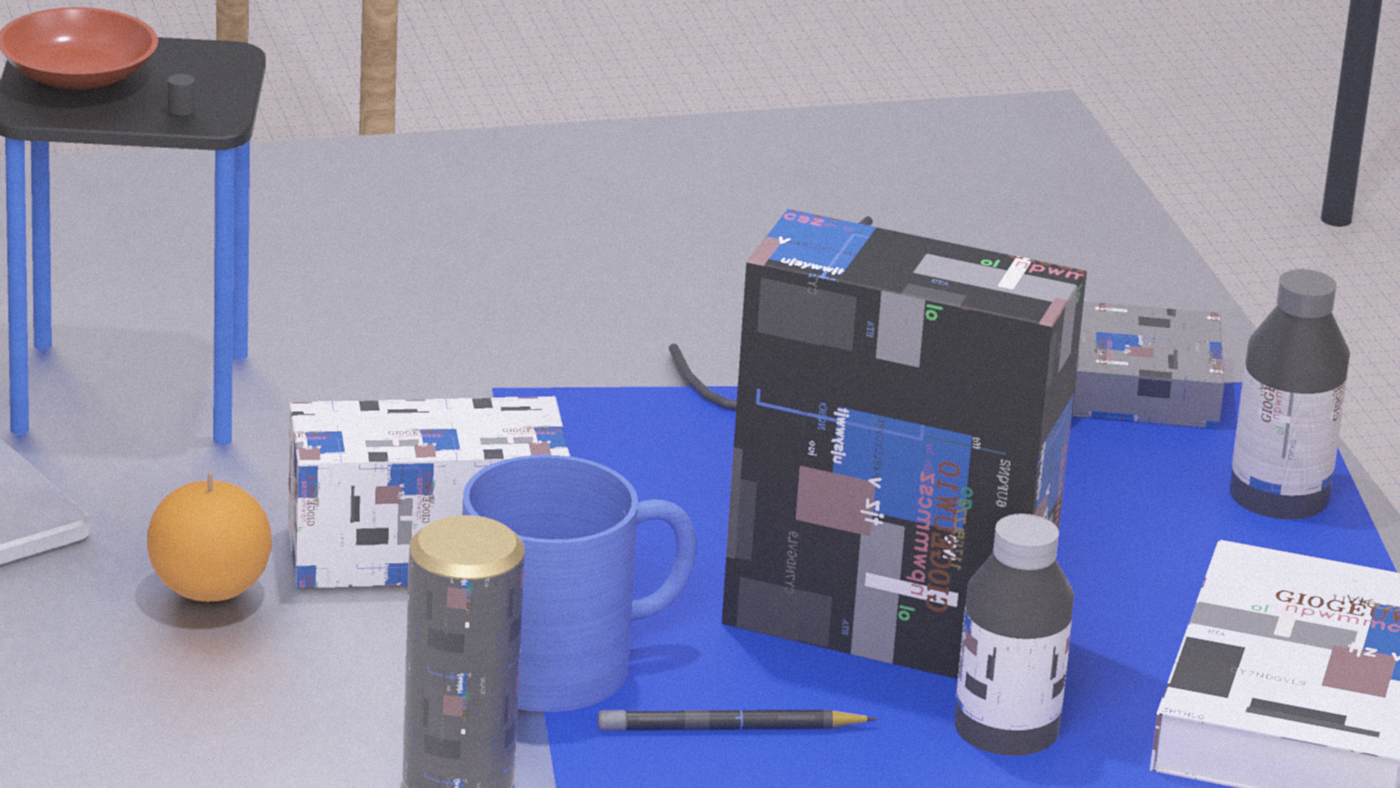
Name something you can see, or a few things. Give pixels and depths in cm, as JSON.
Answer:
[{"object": "bowl", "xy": [77, 46], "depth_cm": 244.4}]

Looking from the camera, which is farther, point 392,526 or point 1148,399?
point 1148,399

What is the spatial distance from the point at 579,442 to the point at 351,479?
0.206 m

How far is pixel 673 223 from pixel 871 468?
491 mm

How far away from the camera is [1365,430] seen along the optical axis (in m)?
3.796

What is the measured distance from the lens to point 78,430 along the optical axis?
2468mm

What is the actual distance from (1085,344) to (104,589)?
0.572 meters

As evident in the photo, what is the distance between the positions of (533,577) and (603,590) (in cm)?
3.7

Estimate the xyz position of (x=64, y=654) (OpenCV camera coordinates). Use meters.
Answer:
(-0.311, 0.128, 2.274)

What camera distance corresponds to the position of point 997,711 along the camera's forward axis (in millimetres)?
2230

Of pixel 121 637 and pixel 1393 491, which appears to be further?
pixel 1393 491

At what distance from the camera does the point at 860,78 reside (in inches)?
170.83

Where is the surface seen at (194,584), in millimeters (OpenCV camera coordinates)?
(-250, 94, 2299)

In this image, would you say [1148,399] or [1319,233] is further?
[1319,233]

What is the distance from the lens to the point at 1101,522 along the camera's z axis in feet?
8.013

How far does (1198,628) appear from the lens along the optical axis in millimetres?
2290

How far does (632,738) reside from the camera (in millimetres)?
2236

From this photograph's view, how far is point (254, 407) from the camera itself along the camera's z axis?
8.205ft
